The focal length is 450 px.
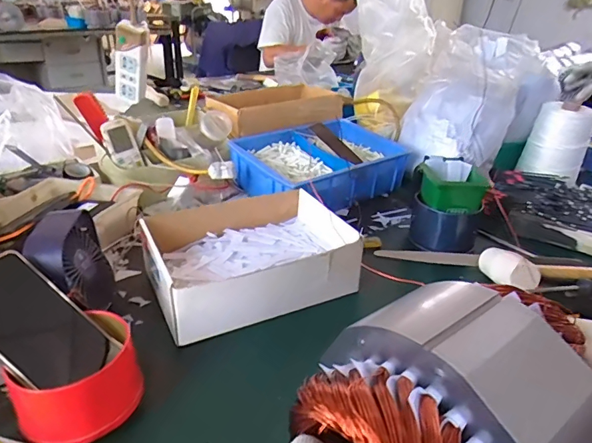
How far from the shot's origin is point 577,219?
2.398 ft

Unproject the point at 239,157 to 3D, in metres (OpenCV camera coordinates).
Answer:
(-0.101, -0.113, 0.789)

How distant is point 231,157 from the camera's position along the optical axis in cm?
81.6

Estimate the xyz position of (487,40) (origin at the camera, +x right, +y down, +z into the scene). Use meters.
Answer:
(0.421, -0.398, 0.975)

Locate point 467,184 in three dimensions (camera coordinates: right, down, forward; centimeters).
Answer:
(23.3, -5.0, 60.5)

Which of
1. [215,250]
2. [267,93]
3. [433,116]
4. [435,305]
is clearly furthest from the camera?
[267,93]

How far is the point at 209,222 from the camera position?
0.64 meters

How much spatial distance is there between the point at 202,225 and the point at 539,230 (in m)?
0.51

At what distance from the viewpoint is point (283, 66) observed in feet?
5.22

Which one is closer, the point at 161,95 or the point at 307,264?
the point at 307,264

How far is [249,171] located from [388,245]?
10.88 inches

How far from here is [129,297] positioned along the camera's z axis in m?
0.56

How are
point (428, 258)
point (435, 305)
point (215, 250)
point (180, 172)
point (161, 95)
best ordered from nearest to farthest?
point (435, 305)
point (215, 250)
point (428, 258)
point (180, 172)
point (161, 95)

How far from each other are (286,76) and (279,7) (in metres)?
0.86

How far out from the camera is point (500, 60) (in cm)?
88.2

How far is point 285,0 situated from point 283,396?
2.24 meters

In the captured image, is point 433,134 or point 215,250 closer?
point 215,250

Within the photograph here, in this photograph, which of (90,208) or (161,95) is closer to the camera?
(90,208)

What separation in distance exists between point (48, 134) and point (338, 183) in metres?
0.60

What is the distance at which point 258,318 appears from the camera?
0.50 meters

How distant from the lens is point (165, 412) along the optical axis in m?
0.41

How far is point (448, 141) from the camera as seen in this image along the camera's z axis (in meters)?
0.84

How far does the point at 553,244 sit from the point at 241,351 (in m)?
0.52
